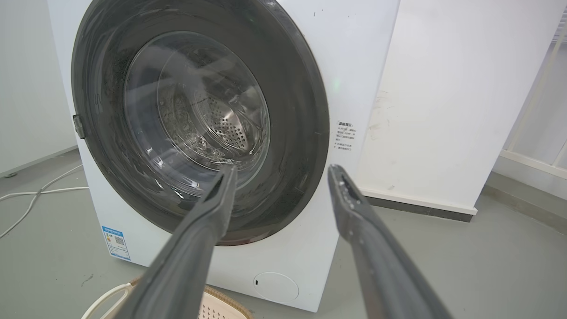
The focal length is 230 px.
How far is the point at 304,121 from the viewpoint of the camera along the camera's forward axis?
1.122 ft

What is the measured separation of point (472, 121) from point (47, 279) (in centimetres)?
147.5

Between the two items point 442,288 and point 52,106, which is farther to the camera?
point 52,106

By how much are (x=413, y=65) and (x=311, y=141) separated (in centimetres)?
69.4

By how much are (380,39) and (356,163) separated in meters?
0.19

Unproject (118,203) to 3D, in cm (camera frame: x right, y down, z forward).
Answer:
(-41.6, 11.2, 56.4)

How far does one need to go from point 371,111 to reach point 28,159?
4.847ft

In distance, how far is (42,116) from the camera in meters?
1.01

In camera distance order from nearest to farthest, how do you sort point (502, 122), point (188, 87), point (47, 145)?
point (188, 87) → point (502, 122) → point (47, 145)

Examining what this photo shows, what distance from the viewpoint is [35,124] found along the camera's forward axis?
38.91 inches

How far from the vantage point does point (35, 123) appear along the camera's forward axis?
3.239 feet

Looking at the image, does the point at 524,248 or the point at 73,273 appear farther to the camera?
the point at 524,248

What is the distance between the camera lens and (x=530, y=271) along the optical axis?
77.1 centimetres

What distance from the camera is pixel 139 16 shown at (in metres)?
0.35

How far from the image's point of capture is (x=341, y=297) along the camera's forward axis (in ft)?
2.15

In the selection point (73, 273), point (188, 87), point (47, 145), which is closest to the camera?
point (188, 87)

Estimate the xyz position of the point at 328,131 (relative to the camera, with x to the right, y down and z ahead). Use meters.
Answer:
(0.065, -0.041, 0.338)

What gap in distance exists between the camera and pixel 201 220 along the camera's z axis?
0.278 ft

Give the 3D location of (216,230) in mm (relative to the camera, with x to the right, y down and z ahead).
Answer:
(-26, 28, 90)

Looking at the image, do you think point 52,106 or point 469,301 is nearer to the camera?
point 469,301

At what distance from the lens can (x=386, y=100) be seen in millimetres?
883

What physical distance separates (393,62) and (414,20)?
14.1 cm

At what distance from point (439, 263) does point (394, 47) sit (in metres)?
0.76
